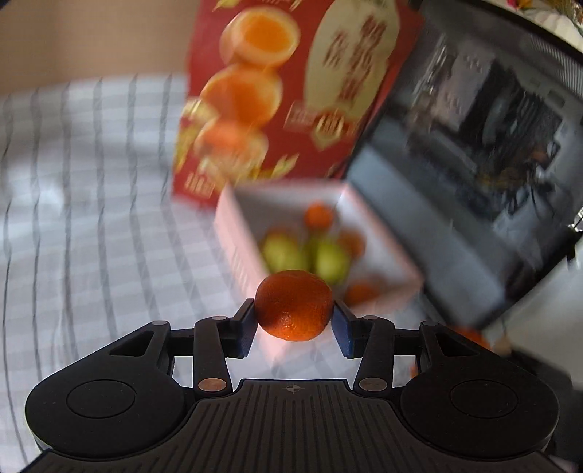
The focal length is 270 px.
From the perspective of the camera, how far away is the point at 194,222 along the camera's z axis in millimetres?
350

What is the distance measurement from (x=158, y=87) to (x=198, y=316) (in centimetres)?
29.1

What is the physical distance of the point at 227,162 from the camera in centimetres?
32.5

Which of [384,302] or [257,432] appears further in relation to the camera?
[384,302]

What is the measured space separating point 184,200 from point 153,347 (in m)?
0.33

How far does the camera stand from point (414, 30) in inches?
10.06

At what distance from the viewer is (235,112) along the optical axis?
0.922 feet

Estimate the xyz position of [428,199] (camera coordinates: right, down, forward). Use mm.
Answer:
(195, -57, 355)

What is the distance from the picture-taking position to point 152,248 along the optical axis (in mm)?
299

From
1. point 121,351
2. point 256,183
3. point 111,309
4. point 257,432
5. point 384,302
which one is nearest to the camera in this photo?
point 257,432

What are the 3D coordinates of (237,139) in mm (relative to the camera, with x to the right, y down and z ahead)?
(-66, -119, 306)

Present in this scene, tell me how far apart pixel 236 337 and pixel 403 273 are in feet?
0.94

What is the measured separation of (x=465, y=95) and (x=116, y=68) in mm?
447

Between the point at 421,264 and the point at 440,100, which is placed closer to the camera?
the point at 440,100

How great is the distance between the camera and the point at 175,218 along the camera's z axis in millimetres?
341

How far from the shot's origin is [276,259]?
0.892 ft

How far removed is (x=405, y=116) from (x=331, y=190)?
185mm

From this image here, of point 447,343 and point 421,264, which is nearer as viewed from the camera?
point 447,343

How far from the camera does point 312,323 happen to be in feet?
0.44

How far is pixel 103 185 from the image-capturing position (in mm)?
283

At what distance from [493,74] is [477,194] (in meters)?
0.22

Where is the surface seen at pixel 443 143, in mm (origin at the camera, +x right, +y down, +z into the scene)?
(232, -148, 352)

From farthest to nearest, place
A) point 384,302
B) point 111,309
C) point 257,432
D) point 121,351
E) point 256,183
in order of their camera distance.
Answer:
1. point 256,183
2. point 384,302
3. point 111,309
4. point 121,351
5. point 257,432
